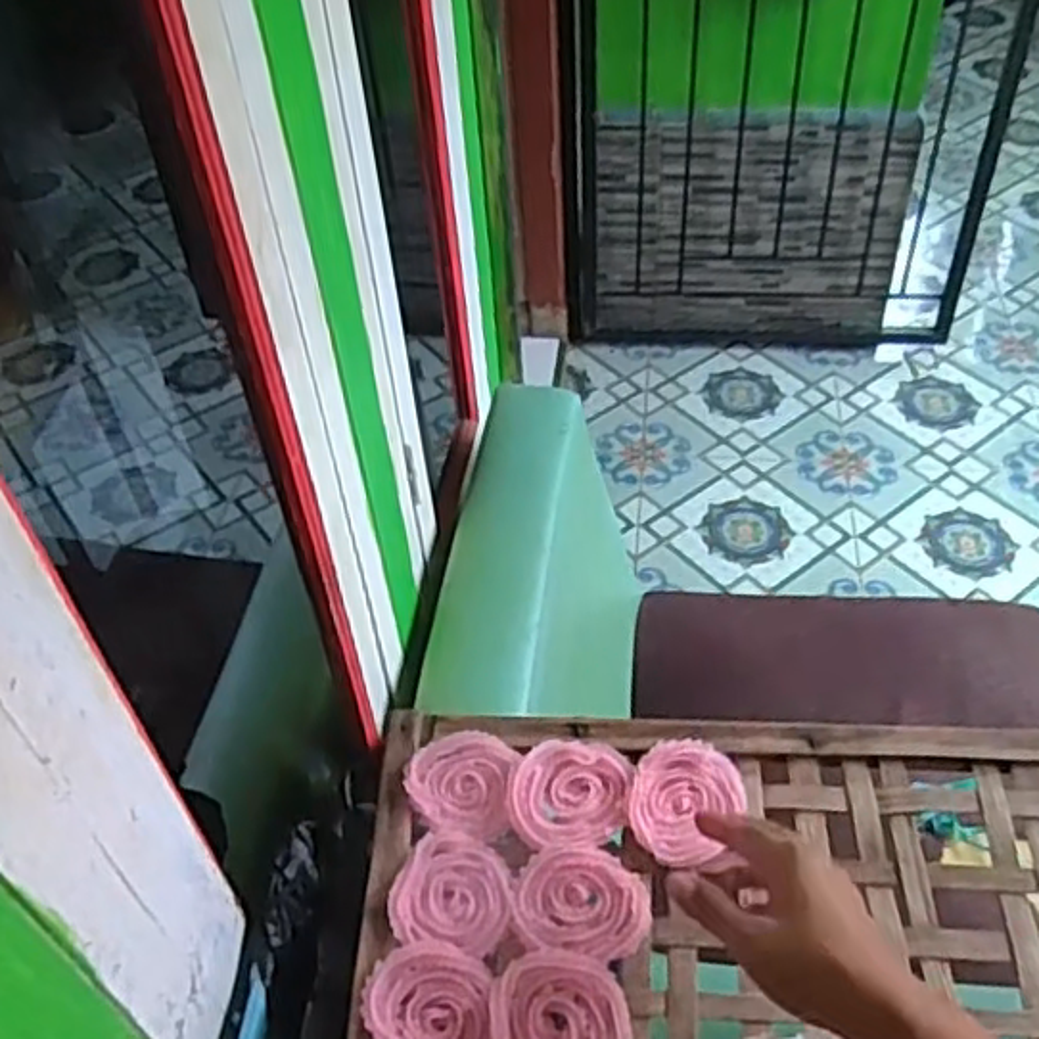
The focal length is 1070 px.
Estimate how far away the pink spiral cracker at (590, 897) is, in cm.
64.6
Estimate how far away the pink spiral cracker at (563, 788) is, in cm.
68.7
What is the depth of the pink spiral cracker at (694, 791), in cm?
68.8
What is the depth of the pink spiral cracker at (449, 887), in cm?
65.9
